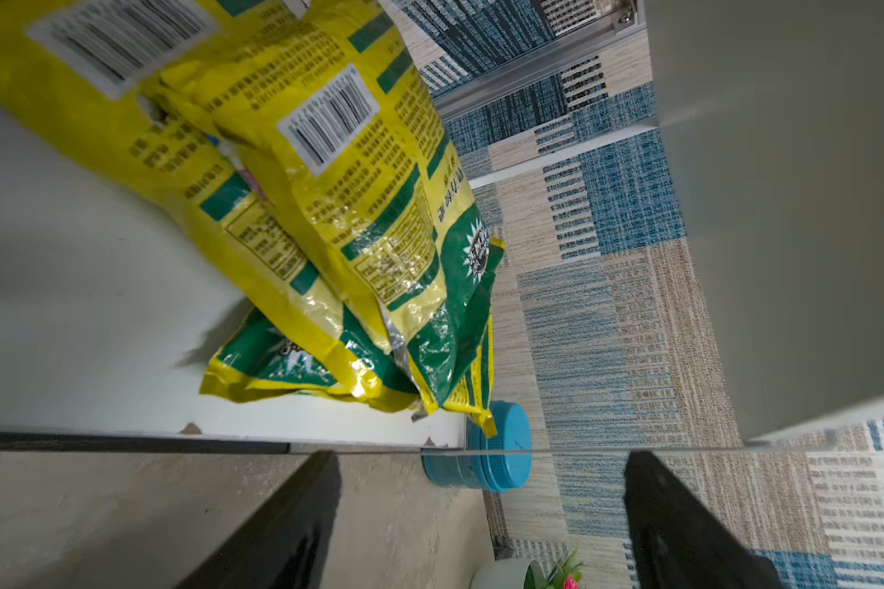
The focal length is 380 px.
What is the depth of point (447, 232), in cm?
17.2
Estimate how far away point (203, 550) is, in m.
0.255
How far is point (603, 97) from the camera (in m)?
0.588
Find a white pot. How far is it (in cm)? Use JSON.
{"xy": [498, 580], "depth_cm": 51.0}
